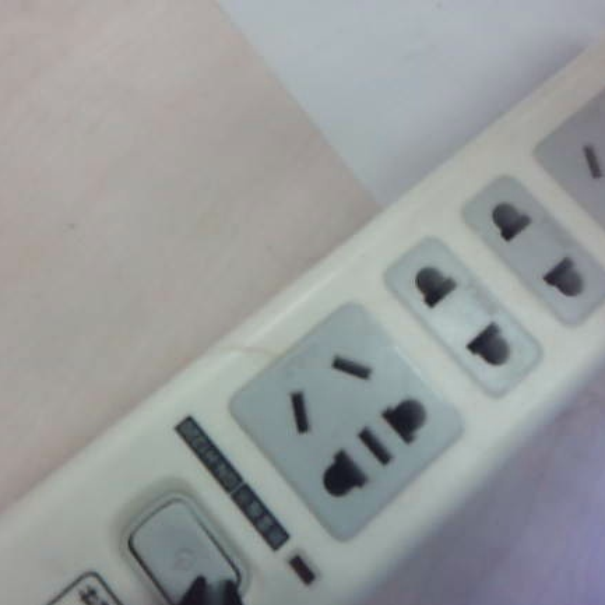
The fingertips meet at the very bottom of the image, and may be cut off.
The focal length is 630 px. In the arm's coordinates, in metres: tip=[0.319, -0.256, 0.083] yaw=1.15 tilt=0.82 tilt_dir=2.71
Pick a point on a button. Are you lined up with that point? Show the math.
Button: pixel (172, 544)
Spot straight below the gripper: (221, 583)
Offset right in the picture: about -0.008 m
Offset up in the picture: about 0.006 m
Picture right, in the arm's axes = (cos(yaw), sin(yaw)) = (cos(1.15), sin(1.15)) = (0.408, 0.913)
Picture up, in the arm's axes = (-sin(yaw), cos(yaw)) = (-0.913, 0.408)
Move = offset right * picture right + offset up * picture up = -0.008 * (0.408, 0.913) + 0.006 * (-0.913, 0.408) = (-0.009, -0.005) m
Target = tip + move = (0.319, -0.256) + (-0.009, -0.005) = (0.310, -0.261) m
Distance to move = sqrt((-0.009)^2 + (-0.005)^2) = 0.010 m
Lined up (within 0.02 m)? 0.010 < 0.02, so yes
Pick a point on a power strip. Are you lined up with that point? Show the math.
Power strip: pixel (296, 461)
Spot straight below the gripper: (221, 583)
Offset right in the picture: about 0.013 m
Offset up in the picture: about 0.021 m
Picture right, in the arm's axes = (cos(yaw), sin(yaw)) = (cos(1.15), sin(1.15)) = (0.408, 0.913)
Picture up, in the arm's axes = (-sin(yaw), cos(yaw)) = (-0.913, 0.408)
Move = offset right * picture right + offset up * picture up = 0.013 * (0.408, 0.913) + 0.021 * (-0.913, 0.408) = (-0.014, 0.020) m
Target = tip + move = (0.319, -0.256) + (-0.014, 0.020) = (0.305, -0.236) m
Distance to move = sqrt((-0.014)^2 + 0.020^2) = 0.024 m
Lined up (within 0.02 m)? 0.024 >= 0.02, so no
